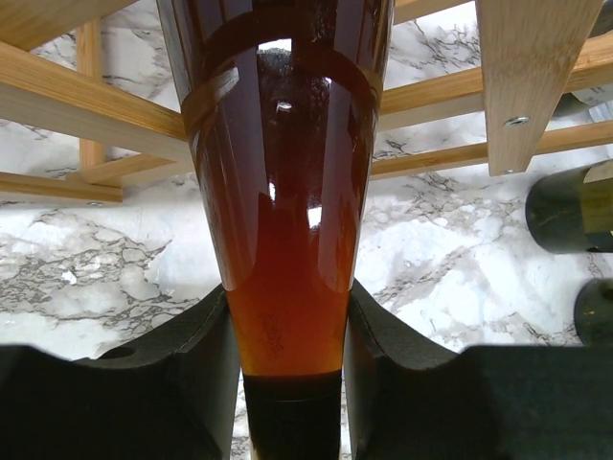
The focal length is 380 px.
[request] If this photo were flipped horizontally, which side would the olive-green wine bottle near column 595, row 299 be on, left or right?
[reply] left
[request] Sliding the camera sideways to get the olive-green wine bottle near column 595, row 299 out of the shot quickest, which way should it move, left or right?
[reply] left
